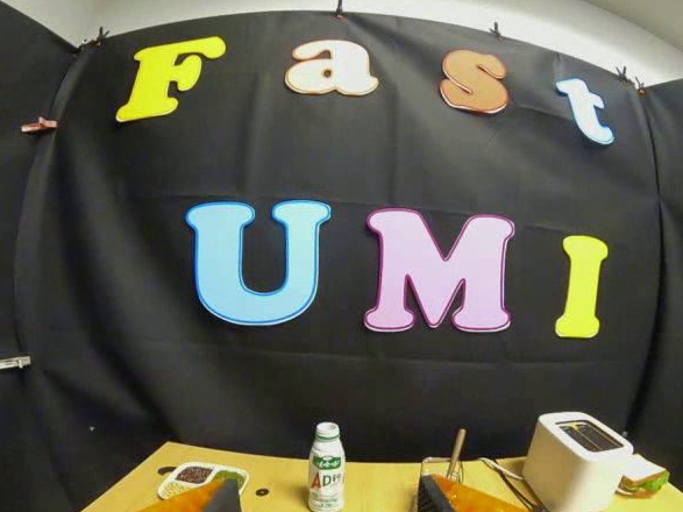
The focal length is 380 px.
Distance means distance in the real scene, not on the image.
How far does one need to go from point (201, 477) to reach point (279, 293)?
0.496m

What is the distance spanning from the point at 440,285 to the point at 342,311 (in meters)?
0.243

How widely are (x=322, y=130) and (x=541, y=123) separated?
0.635 metres

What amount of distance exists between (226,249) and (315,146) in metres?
0.362

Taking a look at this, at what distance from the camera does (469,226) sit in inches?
34.64

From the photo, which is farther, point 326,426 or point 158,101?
point 158,101

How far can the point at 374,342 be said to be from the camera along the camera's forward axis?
84.8cm

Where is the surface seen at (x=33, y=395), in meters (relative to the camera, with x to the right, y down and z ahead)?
(-0.866, 0.396, 0.703)

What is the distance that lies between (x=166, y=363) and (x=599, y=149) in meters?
1.417

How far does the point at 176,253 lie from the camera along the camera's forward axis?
838 millimetres

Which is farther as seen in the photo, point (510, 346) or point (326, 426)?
point (510, 346)

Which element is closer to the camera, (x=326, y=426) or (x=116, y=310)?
(x=326, y=426)

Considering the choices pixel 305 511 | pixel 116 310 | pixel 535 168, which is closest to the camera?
pixel 305 511

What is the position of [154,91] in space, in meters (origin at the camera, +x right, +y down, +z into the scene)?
(-0.527, -0.571, 0.893)

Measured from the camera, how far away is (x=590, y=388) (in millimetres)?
817

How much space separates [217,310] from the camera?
0.830 metres

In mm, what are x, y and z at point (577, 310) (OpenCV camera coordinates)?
(639, 139, 851)

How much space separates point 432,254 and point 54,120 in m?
1.253

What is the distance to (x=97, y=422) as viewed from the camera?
73.8 centimetres

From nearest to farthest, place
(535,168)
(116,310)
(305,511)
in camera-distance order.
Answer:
(305,511) → (116,310) → (535,168)

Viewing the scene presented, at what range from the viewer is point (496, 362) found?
2.743 ft

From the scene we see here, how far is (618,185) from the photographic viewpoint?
35.77 inches

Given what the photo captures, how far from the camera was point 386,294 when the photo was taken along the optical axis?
85.4 centimetres
